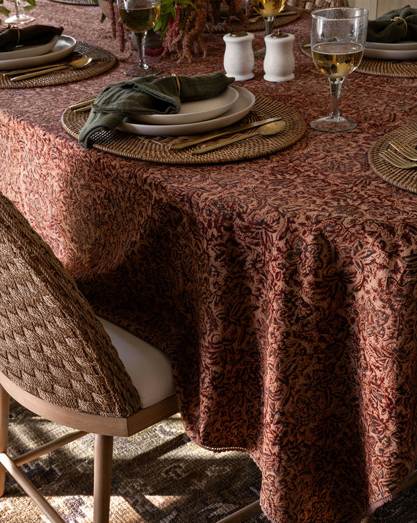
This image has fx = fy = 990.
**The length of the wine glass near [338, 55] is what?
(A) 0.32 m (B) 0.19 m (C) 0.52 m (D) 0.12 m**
(B) 0.19 m

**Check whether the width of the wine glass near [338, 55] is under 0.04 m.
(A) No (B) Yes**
(A) No

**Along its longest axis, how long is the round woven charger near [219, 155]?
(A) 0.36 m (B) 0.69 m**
(A) 0.36 m

